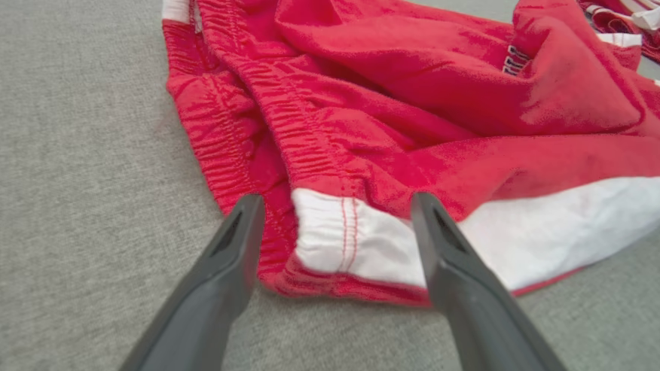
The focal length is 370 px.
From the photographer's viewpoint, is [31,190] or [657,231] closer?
[31,190]

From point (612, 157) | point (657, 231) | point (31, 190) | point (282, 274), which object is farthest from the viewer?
point (657, 231)

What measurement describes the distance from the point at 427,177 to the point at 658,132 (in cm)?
13.6

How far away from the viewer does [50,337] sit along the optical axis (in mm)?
102

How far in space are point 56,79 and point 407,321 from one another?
0.617 feet

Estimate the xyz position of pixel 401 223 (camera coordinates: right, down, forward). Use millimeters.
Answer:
(24, 13, 121)

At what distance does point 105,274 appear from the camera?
0.116 metres

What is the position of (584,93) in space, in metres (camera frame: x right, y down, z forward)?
(0.109, -0.040, 0.152)

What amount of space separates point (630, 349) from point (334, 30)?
18.2 centimetres

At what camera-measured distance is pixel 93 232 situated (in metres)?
0.124

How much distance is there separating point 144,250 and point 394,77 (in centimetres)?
11.5

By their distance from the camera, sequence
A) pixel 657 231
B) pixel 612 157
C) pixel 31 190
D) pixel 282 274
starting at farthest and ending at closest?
pixel 657 231, pixel 612 157, pixel 31 190, pixel 282 274

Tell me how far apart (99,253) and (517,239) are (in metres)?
0.145

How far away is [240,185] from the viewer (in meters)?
0.135

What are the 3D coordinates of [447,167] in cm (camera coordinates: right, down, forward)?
(4.5, -0.7, 13.9)

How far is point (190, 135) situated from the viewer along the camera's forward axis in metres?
0.136

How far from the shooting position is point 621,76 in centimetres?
17.3

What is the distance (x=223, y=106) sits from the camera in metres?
0.141

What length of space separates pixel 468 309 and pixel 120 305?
98 mm

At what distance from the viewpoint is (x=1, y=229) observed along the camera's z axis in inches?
4.71

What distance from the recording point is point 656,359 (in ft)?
0.444

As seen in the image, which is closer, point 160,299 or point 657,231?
point 160,299

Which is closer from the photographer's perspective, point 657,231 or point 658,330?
point 658,330
